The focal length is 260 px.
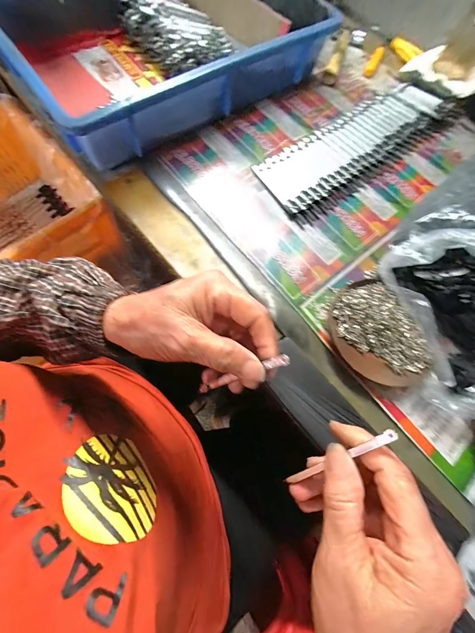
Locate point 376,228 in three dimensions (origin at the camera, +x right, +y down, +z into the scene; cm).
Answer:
(18.4, -12.0, 34.7)

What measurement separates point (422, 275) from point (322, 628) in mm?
304

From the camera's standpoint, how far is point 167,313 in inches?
6.53

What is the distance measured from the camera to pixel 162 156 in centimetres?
33.9

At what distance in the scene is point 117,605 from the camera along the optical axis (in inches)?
6.19

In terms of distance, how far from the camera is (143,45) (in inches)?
14.75

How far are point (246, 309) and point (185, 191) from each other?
233 mm

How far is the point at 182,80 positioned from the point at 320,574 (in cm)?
45.0

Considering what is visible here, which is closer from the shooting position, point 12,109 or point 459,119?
point 459,119

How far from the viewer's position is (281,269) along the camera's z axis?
312 mm

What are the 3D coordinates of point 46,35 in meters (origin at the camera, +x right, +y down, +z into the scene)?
(-0.288, -0.427, 0.350)

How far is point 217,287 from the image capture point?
0.17 meters

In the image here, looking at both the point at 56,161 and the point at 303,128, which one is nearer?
the point at 303,128

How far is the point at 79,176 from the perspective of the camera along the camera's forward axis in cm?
45.9

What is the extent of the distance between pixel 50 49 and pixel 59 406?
1.730 feet

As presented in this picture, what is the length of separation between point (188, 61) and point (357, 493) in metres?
0.52

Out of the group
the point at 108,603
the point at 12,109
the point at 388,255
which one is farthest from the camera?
the point at 12,109

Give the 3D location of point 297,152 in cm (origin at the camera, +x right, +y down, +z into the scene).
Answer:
(8.7, -24.2, 36.6)

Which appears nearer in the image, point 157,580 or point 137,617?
point 137,617

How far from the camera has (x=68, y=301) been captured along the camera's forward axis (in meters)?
0.18

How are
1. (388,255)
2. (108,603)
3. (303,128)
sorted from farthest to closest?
(303,128), (388,255), (108,603)

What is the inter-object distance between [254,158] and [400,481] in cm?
38.6

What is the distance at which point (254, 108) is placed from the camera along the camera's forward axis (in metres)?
0.38
